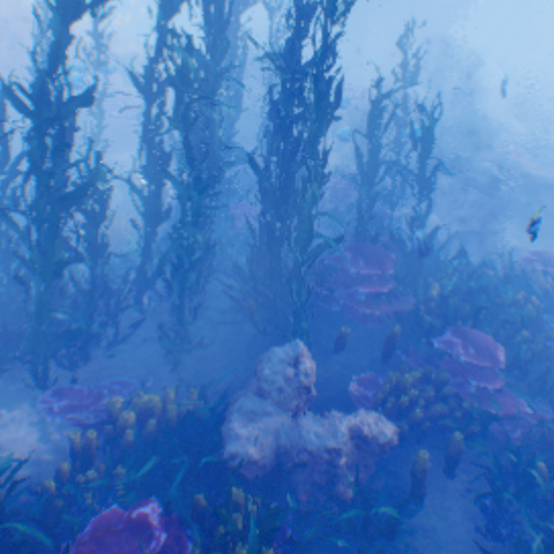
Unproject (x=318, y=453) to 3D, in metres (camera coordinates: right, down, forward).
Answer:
(0.55, 2.08, 8.68)

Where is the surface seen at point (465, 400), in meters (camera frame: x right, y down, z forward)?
(2.72, 1.66, 9.73)

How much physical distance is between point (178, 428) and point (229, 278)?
4.22 m

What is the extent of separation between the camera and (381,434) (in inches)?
349

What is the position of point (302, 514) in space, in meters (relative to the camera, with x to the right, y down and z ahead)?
(0.34, 2.74, 8.58)

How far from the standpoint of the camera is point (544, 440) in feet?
31.4

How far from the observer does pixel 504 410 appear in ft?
33.4

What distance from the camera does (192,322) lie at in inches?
450

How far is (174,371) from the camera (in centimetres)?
1071

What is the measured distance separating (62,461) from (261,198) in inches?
192

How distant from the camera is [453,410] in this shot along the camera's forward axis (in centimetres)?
968

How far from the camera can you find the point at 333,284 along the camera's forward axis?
1153 centimetres

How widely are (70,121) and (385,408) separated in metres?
6.00

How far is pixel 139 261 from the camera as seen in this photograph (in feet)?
37.0

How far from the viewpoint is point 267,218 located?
1009 centimetres

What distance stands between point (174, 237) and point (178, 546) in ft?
14.3

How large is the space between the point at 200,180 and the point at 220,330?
278 cm
